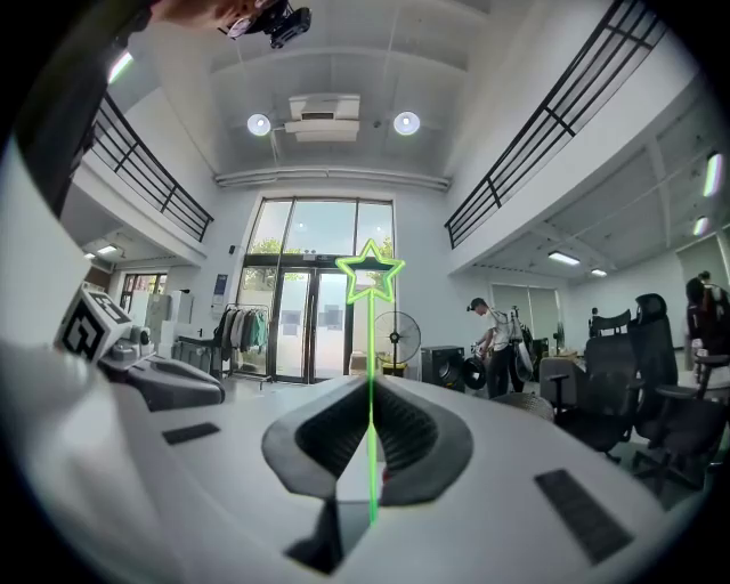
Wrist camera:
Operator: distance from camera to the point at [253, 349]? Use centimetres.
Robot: I'd say 316.0 cm.
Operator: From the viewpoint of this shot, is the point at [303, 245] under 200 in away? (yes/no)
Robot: yes
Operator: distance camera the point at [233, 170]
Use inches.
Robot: Maybe 142.7 in.
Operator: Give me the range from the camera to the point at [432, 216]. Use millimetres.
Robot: Roughly 4129 mm from the viewpoint.
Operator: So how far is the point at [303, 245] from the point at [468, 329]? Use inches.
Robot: It comes to 165.8 in.
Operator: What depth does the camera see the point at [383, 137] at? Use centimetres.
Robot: I'd estimate 366.1 cm.
